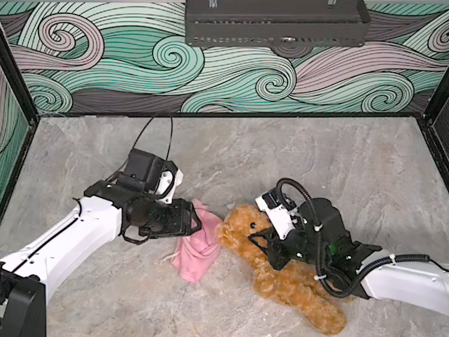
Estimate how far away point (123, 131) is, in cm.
120.3
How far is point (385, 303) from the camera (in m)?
0.880
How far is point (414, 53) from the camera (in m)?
1.121
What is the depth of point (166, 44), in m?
1.097
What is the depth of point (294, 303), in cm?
81.3
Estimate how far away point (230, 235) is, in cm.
85.6
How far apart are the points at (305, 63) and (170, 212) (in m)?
0.607
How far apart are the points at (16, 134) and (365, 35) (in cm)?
95.2
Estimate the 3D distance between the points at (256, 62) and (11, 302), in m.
0.857
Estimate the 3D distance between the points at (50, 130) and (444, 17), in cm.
108.4
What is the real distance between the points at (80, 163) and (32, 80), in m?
0.286
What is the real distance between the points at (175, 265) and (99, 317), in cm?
18.5
